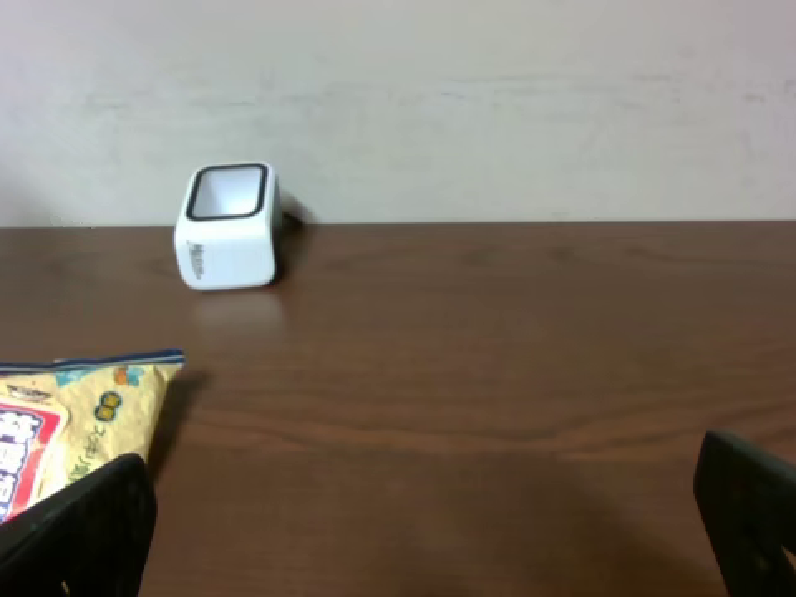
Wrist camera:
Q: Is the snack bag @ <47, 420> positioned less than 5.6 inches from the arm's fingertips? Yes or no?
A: No
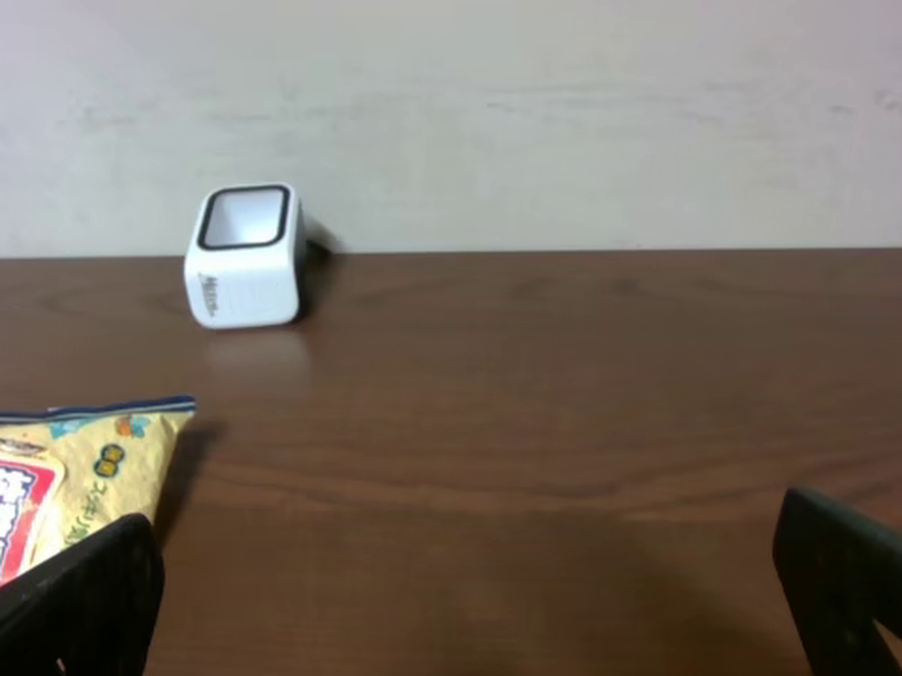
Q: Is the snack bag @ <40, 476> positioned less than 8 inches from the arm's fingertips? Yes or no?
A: No
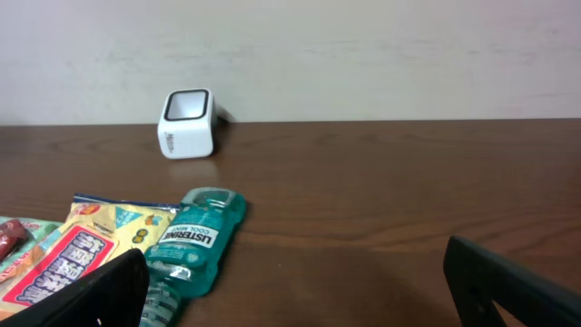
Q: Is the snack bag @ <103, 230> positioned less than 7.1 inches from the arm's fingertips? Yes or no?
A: No
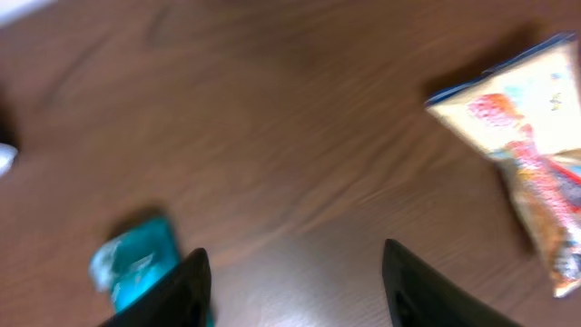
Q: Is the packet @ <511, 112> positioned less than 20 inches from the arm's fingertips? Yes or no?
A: Yes
